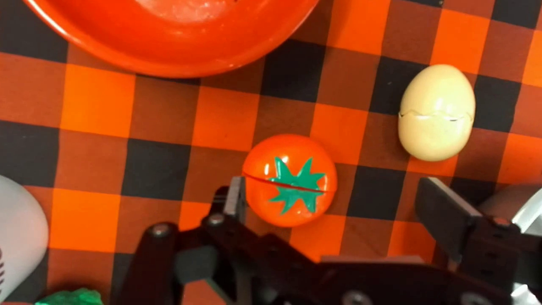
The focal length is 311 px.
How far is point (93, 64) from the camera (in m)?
0.195
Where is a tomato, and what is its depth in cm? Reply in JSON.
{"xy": [291, 180], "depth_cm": 18.4}
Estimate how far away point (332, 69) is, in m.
0.218
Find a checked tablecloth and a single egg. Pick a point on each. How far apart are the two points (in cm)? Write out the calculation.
Checked tablecloth: pixel (158, 168), depth ≈ 21.0 cm
Single egg: pixel (436, 112), depth ≈ 19.2 cm
Offset across the image ≈ 18.2 cm
Depth offset = 21.0 − 19.2 = 1.8 cm
Total distance = √(offset across the image² + depth offset²) = √(18.2² + 1.8²) = 18.3 cm
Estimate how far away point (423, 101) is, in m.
0.196
